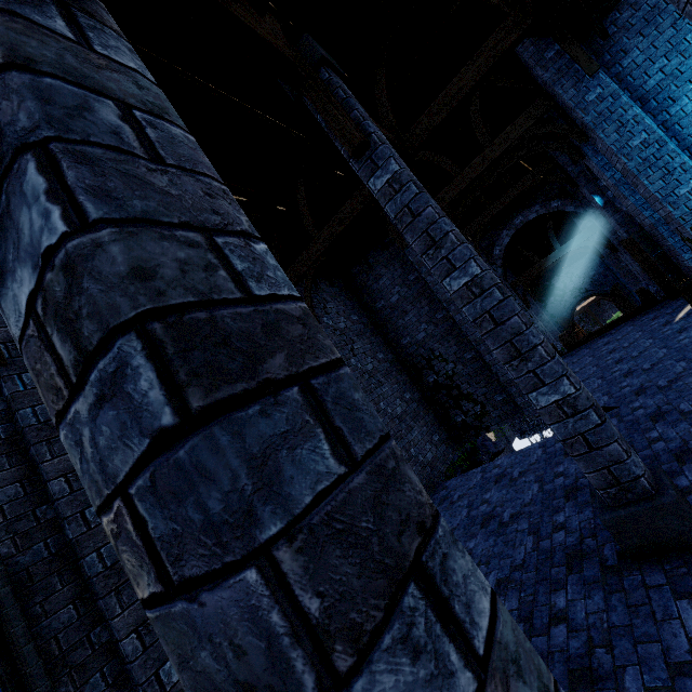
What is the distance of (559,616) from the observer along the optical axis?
3.53 meters

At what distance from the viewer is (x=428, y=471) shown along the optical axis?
31.2ft

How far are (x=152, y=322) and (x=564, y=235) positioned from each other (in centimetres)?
2927

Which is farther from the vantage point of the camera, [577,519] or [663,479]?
[577,519]

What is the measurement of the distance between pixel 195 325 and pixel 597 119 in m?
11.1

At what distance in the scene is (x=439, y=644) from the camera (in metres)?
0.58

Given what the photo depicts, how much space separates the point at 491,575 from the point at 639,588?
6.05ft

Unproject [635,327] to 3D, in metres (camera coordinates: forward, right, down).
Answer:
(11.84, 9.90, -0.65)

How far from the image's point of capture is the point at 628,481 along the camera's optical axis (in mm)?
3566

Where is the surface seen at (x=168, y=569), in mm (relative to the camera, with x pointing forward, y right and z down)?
(583, -299, 376)

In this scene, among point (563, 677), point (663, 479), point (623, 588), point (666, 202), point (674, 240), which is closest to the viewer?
point (563, 677)

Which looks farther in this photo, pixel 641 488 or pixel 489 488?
pixel 489 488

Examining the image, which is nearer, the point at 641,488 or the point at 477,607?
the point at 477,607

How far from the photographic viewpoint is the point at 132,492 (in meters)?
0.60

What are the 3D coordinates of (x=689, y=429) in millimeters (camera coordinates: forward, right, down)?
(5008, 4969, 1213)

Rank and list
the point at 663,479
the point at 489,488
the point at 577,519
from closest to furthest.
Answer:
the point at 663,479
the point at 577,519
the point at 489,488

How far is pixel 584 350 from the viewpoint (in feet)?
43.1

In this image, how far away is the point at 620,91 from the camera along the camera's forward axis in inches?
309

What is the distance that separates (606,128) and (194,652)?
37.0 ft

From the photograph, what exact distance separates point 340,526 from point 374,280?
38.9ft

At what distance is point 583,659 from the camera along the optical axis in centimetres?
301

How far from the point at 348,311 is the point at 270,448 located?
36.4 ft

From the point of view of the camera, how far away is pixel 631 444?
5.54 meters
